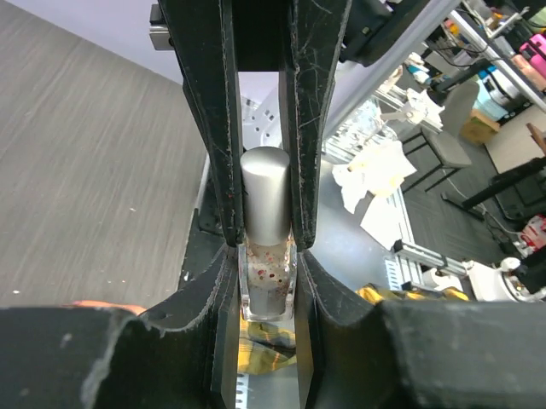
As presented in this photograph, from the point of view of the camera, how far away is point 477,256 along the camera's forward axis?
2.78 m

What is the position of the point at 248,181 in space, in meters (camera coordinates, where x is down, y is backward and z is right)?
(-0.007, -0.098, -0.007)

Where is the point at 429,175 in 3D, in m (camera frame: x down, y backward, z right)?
(-0.283, -3.103, 1.450)

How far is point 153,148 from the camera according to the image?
0.62 metres

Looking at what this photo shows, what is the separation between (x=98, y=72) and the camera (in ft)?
2.10

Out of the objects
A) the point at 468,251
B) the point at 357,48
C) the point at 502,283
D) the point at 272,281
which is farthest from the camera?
the point at 468,251

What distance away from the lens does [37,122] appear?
526 millimetres

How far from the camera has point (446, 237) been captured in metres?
2.69

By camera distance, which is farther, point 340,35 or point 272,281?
point 272,281

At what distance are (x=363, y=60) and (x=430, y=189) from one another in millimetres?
2870

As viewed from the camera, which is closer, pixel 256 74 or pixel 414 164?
pixel 256 74

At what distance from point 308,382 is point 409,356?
0.192 feet

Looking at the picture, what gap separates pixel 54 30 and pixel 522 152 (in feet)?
15.29

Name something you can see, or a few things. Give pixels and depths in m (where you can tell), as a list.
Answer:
- small clear nail polish bottle (267, 290)
- silver cap (264, 196): 0.099 m

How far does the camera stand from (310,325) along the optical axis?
0.08 m

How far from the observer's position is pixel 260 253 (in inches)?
4.39

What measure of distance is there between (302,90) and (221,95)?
2.2 cm

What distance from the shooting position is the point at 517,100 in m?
3.90
